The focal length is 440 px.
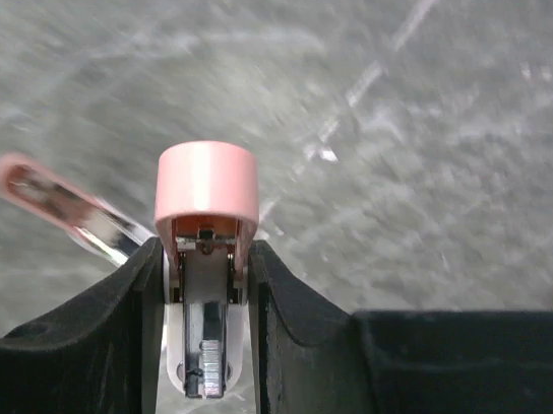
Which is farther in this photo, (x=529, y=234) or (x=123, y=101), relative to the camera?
(x=123, y=101)

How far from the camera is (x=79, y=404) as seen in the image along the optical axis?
0.195ft

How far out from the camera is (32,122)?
279mm

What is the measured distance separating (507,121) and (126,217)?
224 millimetres

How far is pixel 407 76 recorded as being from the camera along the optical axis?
0.271 m

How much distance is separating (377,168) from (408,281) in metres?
0.065

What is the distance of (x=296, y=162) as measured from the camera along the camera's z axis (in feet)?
0.868

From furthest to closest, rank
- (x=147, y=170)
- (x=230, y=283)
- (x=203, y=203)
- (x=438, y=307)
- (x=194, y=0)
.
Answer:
(x=194, y=0) > (x=147, y=170) > (x=438, y=307) > (x=230, y=283) > (x=203, y=203)

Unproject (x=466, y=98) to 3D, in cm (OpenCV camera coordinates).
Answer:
(10.9, -6.3, 26.6)

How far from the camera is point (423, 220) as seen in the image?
0.255 meters

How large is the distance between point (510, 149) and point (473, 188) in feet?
0.101

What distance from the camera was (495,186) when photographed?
256mm

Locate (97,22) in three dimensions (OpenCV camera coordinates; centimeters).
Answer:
(-12.5, -12.8, 29.0)

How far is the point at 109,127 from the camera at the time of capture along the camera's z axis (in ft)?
0.904

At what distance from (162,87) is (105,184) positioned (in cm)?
7.2

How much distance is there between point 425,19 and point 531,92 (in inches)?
2.91

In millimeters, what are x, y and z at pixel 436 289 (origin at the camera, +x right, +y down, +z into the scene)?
(85, 44, 248)

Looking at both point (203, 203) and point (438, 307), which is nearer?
point (203, 203)

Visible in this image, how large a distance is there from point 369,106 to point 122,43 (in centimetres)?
16.8

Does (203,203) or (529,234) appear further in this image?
(529,234)

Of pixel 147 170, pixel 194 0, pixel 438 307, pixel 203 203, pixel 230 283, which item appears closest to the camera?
pixel 203 203

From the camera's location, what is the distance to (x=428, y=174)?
25.9 cm

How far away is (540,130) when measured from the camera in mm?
261
